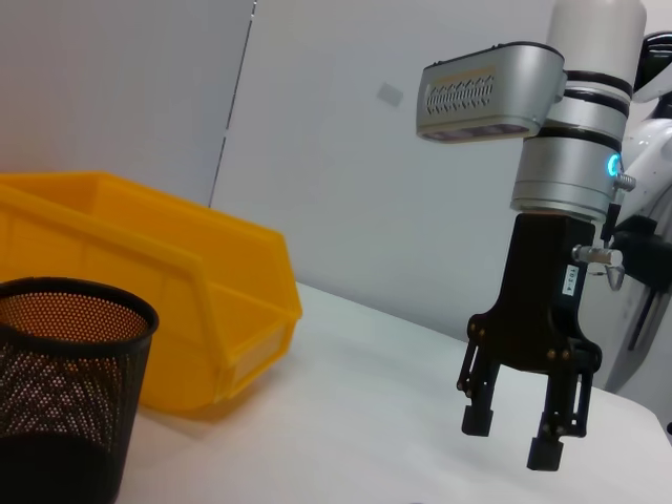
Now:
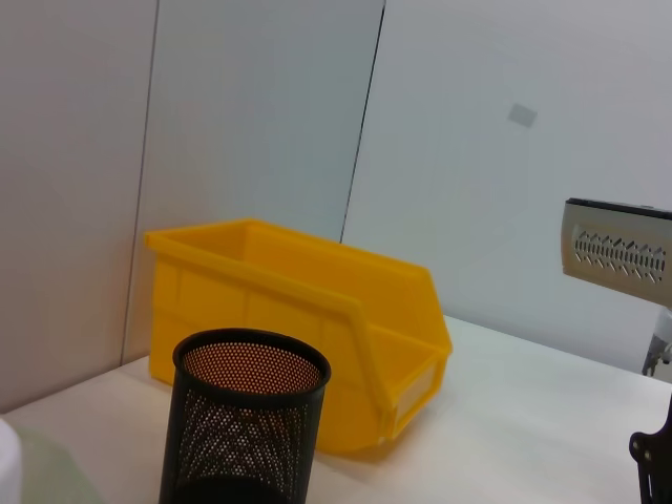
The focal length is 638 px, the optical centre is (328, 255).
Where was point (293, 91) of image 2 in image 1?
[158, 42]
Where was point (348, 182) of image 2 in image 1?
[217, 146]
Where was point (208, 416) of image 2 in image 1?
[14, 364]
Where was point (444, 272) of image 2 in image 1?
[308, 243]
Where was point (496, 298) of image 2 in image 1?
[355, 271]
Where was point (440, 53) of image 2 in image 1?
[315, 23]
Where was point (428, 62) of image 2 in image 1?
[303, 31]
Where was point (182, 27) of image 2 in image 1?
out of view
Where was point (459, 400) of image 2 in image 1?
[307, 365]
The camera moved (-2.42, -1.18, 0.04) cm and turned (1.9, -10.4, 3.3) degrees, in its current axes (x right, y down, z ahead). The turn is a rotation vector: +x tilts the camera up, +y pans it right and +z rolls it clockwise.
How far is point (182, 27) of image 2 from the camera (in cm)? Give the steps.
Same point in image 1: out of view, so can't triangulate
Depth ~ 49.4 cm
